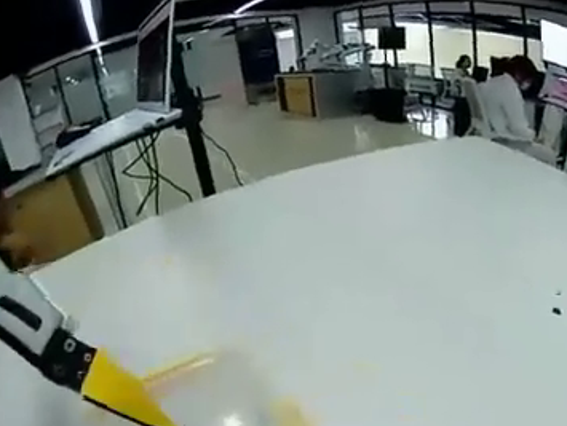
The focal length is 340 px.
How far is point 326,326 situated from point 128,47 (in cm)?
623.1

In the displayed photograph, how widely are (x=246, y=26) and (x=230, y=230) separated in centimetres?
606.5

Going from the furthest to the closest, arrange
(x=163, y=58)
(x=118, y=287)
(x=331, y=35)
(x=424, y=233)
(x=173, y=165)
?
(x=331, y=35) → (x=173, y=165) → (x=163, y=58) → (x=424, y=233) → (x=118, y=287)

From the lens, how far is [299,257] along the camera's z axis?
1.241ft

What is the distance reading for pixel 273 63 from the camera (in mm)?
5745

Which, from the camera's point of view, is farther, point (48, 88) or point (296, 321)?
point (48, 88)

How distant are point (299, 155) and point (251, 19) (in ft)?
12.789

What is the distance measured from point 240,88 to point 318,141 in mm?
2970

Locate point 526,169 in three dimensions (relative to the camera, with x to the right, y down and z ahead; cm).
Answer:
(57.1, -14.4, 64.9)

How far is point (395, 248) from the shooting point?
37.8cm

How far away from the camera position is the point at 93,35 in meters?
4.552

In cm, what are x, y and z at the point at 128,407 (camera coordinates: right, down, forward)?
(-6.4, 7.6, 10.9)

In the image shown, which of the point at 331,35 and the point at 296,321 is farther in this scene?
the point at 331,35

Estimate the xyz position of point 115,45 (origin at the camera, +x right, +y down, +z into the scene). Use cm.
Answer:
(-275.0, -313.5, 484.1)

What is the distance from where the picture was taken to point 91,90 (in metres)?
4.905

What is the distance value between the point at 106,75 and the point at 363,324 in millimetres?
6175

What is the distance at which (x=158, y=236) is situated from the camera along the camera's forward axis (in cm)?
46.6

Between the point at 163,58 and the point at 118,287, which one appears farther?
the point at 163,58

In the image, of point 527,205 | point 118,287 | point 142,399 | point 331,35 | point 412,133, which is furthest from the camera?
point 331,35

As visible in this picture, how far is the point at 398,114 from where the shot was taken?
14.059ft

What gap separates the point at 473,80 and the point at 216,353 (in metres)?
2.176

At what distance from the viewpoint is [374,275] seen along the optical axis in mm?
337

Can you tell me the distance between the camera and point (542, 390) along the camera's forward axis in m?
0.184
